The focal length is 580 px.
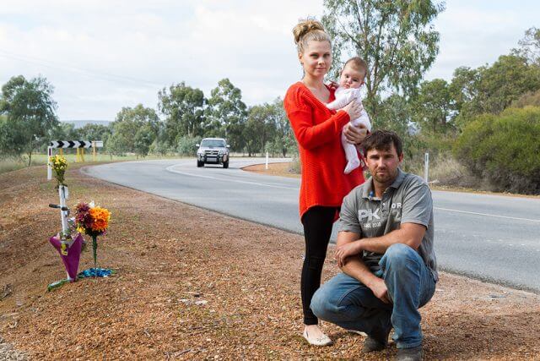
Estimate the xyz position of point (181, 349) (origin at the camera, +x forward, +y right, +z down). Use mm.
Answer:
(3816, -582, 1114)

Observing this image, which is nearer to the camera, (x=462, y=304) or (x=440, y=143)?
(x=462, y=304)

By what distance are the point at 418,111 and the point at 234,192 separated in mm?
36397

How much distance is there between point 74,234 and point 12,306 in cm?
88

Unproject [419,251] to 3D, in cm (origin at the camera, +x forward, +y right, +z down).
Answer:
(346, 90, 42)

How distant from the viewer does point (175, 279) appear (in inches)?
223

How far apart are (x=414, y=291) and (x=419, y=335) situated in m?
0.28

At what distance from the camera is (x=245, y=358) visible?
362cm

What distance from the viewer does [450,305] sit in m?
4.80

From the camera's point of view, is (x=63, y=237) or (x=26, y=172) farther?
(x=26, y=172)

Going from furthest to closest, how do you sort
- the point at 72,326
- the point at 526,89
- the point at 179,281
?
the point at 526,89
the point at 179,281
the point at 72,326

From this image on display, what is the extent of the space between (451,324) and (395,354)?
787mm

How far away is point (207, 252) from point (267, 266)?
1112 mm

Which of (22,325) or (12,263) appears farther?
(12,263)

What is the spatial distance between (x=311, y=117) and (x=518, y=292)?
10.4 feet

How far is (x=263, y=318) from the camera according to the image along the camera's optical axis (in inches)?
173

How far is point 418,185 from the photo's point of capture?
11.2 ft

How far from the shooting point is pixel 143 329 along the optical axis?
165 inches

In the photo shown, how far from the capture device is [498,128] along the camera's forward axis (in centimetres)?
2127

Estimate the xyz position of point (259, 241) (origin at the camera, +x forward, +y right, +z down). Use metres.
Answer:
(8.03, -0.15, 0.84)

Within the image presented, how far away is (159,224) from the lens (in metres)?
9.35

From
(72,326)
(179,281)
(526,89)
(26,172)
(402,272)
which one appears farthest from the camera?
(526,89)

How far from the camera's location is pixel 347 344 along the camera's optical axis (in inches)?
152
